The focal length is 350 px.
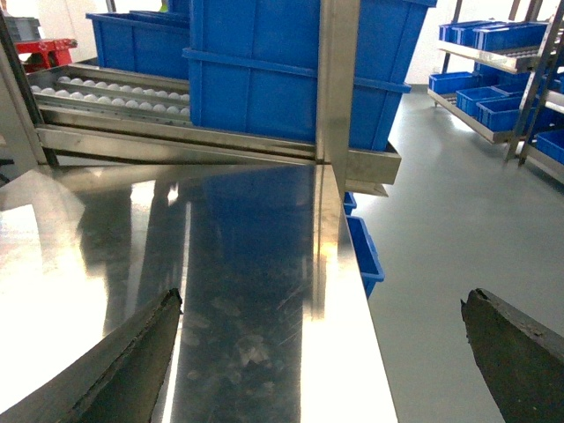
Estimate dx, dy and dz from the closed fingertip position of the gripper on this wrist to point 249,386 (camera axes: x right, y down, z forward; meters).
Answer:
(-0.043, 0.123, 0.204)

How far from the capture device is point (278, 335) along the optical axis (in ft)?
1.161

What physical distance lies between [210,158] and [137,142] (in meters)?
0.154

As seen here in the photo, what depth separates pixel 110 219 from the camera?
1.791 feet

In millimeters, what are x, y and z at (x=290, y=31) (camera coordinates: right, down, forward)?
(3, -380, 705)

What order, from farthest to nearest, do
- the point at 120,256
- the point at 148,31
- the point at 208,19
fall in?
the point at 148,31 → the point at 208,19 → the point at 120,256

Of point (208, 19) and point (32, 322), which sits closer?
point (32, 322)

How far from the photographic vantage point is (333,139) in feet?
2.349

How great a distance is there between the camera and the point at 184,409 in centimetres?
28.7

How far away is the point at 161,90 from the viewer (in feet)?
3.727

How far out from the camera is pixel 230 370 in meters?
0.318

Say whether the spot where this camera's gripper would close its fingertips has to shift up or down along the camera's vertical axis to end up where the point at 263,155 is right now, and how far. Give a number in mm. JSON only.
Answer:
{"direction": "up", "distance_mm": 163}

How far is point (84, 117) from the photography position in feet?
2.467

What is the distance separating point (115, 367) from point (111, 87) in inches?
46.78

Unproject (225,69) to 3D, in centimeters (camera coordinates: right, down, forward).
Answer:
(-13.5, -32.0, 74.5)

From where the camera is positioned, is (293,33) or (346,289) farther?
(293,33)

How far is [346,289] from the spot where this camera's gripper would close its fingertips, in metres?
0.323

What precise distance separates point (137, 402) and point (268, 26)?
75.7cm

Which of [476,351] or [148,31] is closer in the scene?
[476,351]

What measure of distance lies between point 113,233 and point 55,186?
24.5cm

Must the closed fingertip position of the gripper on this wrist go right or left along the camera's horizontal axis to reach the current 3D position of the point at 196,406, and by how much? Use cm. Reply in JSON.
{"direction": "left", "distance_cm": 8.5}

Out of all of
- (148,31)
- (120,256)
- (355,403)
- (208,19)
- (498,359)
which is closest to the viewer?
(498,359)

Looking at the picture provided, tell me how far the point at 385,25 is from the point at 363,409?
684 millimetres

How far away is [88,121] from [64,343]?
0.573 metres

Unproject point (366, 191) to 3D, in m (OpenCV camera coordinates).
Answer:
(0.189, -0.067, 0.858)

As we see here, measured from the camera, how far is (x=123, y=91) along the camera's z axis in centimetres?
105.5

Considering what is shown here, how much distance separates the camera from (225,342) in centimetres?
34.6
